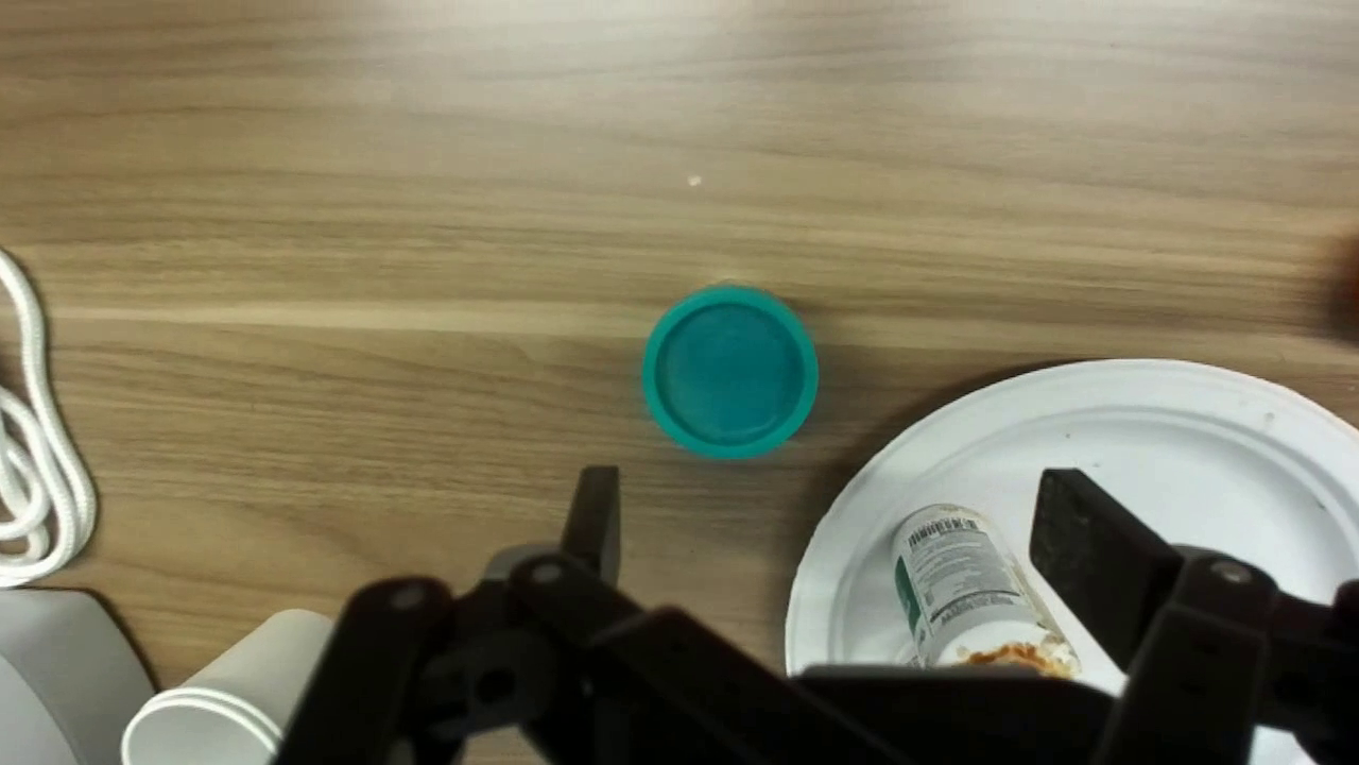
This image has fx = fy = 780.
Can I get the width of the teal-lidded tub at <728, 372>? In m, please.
0.050 m.

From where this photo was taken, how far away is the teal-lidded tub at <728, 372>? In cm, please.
22.7 cm.

